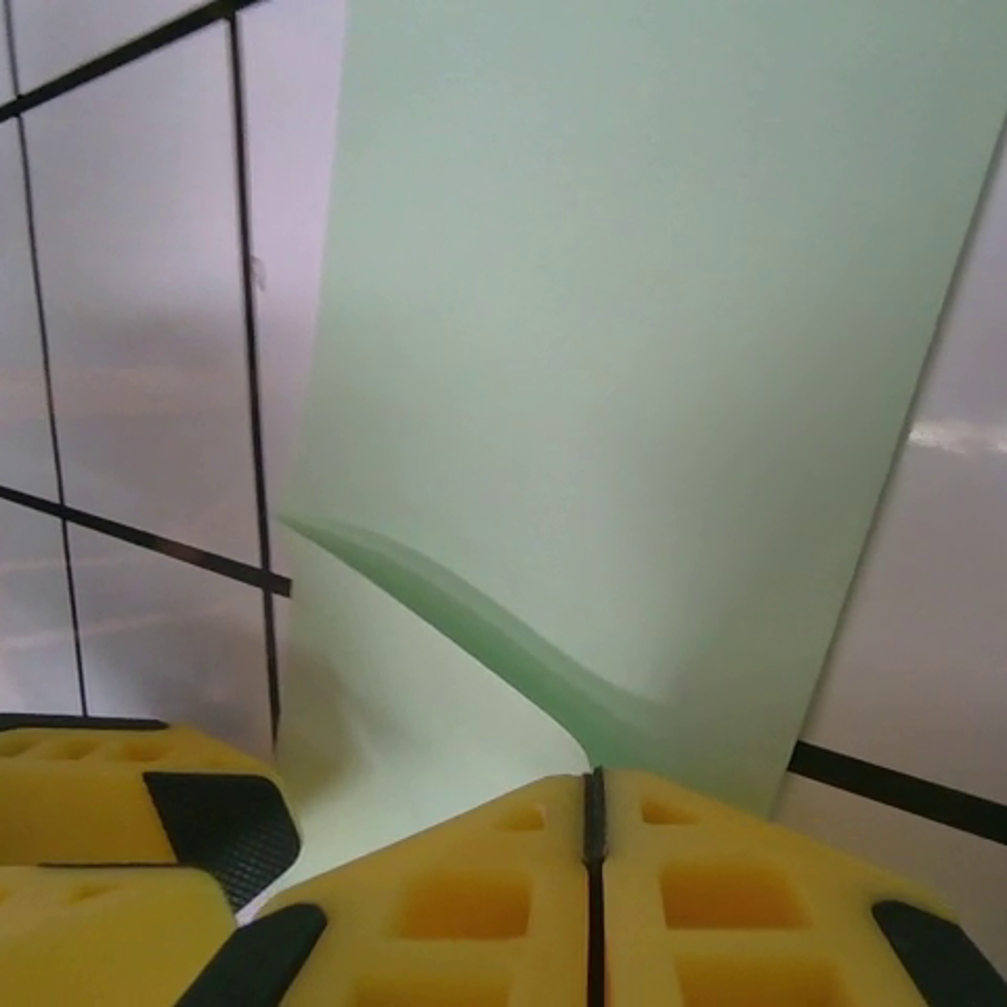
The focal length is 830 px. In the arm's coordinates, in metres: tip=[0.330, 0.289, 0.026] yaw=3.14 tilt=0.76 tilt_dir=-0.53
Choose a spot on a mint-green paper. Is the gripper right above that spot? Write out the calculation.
Mint-green paper: pixel (647, 240)
Spot straight below the gripper: (664, 777)
Offset right in the picture ≈ 0.001 m
Offset up in the picture ≈ 0.064 m
Picture right, in the arm's axes = (cos(yaw), sin(yaw)) = (cos(3.14), sin(3.14)) = (-1.000, 0.002)
Picture up, in the arm's axes = (-sin(yaw), cos(yaw)) = (-0.002, -1.000)
Move = offset right × picture right + offset up × picture up = 0.001 × (-1.000, 0.002) + 0.064 × (-0.002, -1.000) = (-0.001, -0.064) m
Goal = tip + move = (0.330, 0.289) + (-0.001, -0.064) = (0.329, 0.225) m
Length of the move = √((-0.001)² + (-0.064)²) = 0.064 m
Lined up (within 0.02 m)? 0.064 ≥ 0.02, so no
